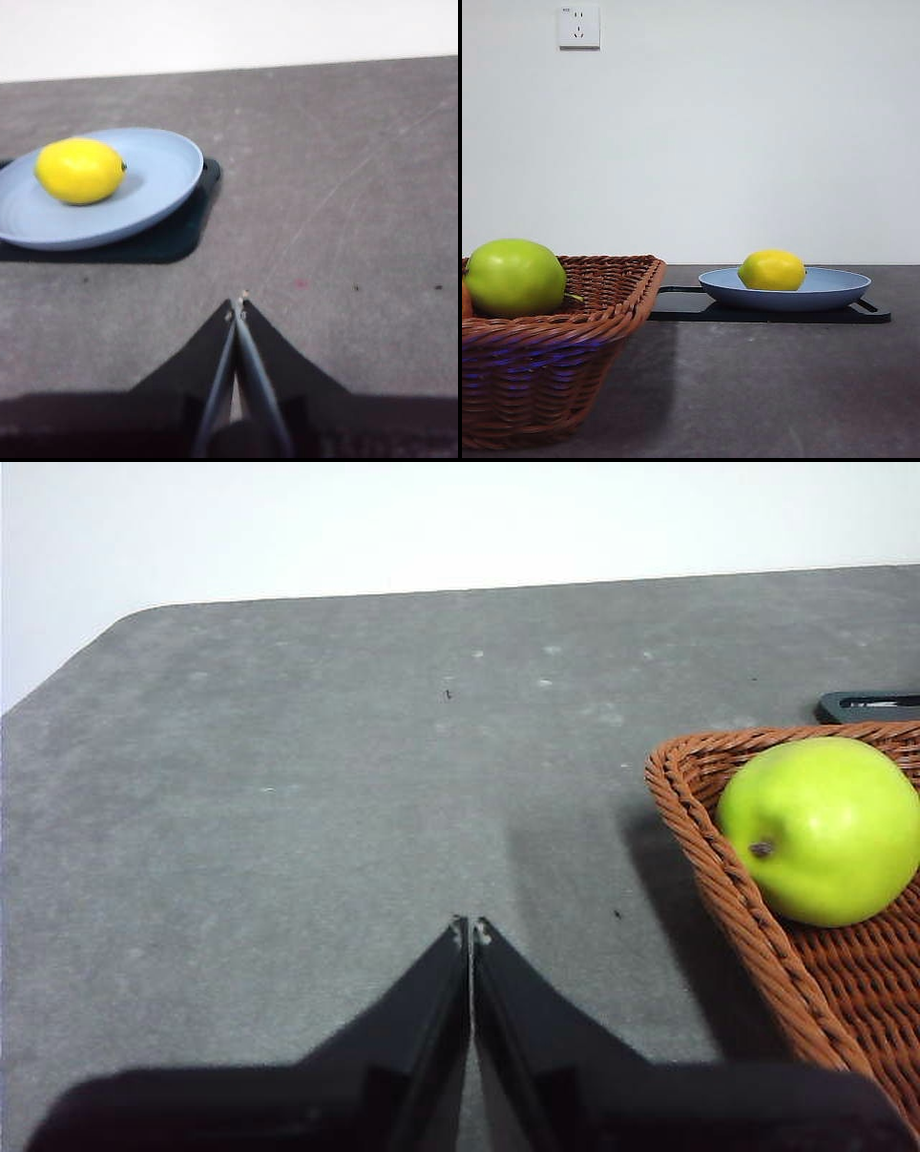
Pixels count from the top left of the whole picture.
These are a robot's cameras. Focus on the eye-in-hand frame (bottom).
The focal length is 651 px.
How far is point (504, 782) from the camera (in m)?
0.39
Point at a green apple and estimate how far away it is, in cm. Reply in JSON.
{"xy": [820, 829], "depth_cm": 22.8}
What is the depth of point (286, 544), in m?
0.69
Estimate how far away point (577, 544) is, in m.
0.72
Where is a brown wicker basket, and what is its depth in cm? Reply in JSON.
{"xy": [719, 879], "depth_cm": 21.7}
